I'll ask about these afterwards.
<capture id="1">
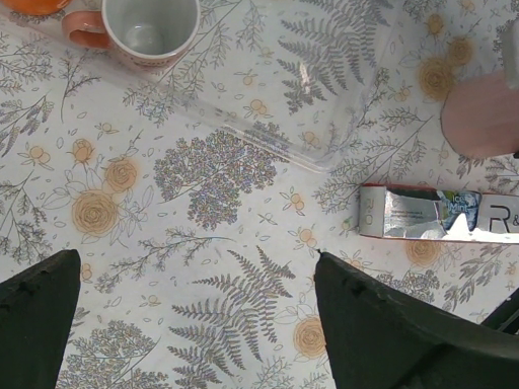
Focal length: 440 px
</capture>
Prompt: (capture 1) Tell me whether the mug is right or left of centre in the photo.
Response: left

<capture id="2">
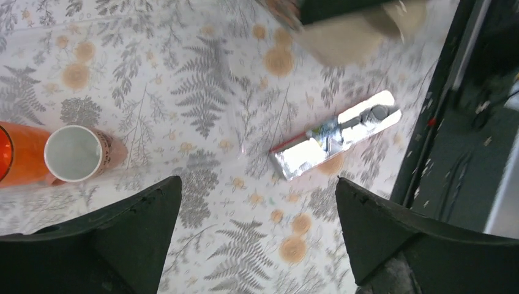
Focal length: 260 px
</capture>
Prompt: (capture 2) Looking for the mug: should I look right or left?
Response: left

